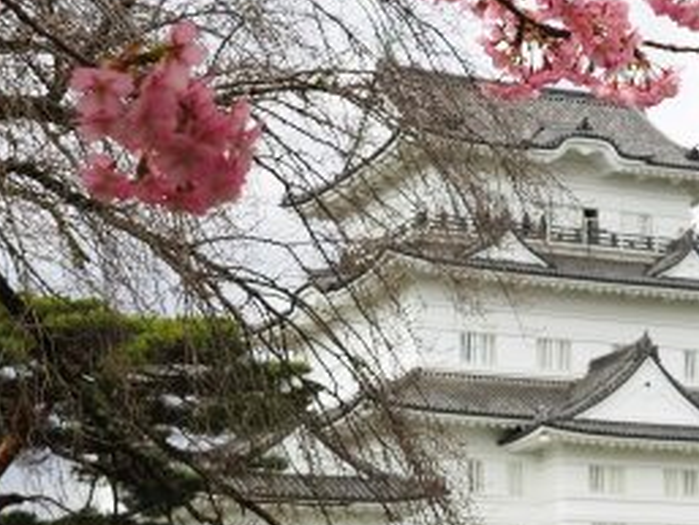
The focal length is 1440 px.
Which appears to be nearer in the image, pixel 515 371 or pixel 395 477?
pixel 395 477

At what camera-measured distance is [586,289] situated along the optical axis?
929 inches

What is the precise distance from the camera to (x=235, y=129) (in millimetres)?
1850

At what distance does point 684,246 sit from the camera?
955 inches

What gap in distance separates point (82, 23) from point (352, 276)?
1.12 metres

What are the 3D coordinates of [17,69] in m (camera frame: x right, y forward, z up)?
(-0.76, 3.36, 0.44)

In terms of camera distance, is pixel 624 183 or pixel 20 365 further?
pixel 624 183

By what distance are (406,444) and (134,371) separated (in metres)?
0.83

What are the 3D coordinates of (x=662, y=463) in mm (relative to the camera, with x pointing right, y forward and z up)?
(4853, 22117, -3125)

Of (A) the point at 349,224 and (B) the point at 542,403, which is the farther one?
(B) the point at 542,403

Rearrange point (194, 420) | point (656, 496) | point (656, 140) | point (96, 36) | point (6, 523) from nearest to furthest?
point (96, 36)
point (194, 420)
point (6, 523)
point (656, 496)
point (656, 140)

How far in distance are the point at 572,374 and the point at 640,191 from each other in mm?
3860

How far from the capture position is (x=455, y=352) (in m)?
22.6

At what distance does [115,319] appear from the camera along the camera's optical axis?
3.74 meters

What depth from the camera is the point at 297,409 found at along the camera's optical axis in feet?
12.7

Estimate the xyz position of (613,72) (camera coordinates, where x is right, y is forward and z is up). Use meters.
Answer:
(0.65, 3.54, 0.47)

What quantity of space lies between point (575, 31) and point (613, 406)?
61.6 feet

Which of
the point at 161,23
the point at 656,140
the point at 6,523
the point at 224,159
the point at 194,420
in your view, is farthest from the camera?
the point at 656,140

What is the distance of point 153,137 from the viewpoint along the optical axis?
1.80 meters

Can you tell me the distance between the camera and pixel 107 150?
2.76 metres

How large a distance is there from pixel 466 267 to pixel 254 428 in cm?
81

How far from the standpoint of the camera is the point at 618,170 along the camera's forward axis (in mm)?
24729

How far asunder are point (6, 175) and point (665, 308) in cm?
2197
